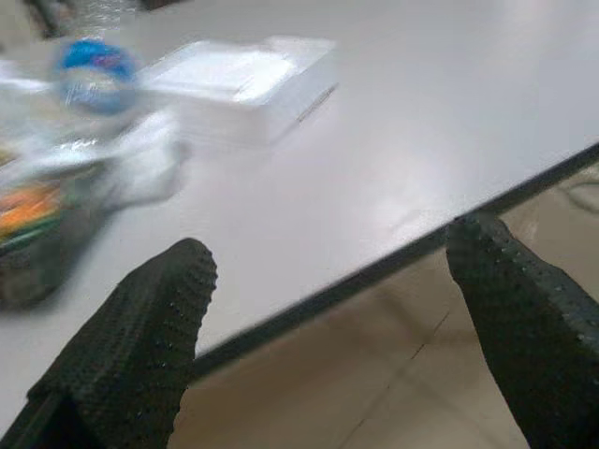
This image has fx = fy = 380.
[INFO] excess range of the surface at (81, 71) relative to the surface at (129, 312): 7.4 inches.
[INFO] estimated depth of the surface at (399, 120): 10.6 inches.
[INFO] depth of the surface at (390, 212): 8.1 inches.
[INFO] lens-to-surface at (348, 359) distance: 32.5 inches.
